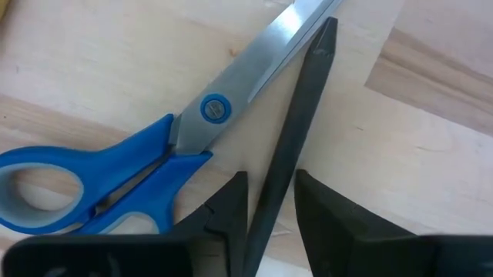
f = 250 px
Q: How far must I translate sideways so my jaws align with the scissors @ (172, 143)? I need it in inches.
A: 1.5 to the left
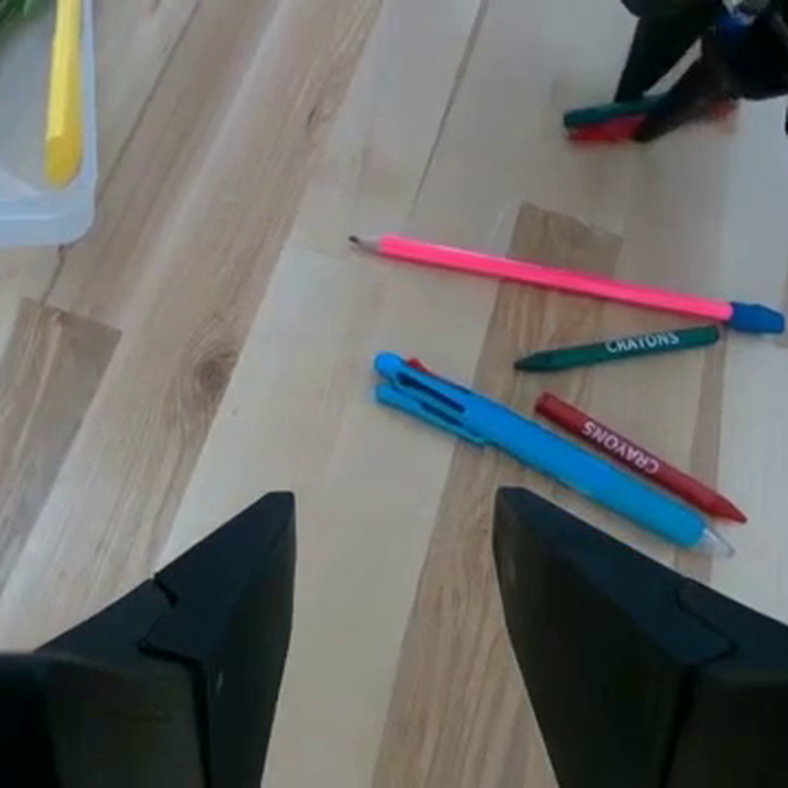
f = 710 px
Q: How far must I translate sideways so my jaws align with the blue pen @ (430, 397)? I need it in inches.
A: 0.9 to the right
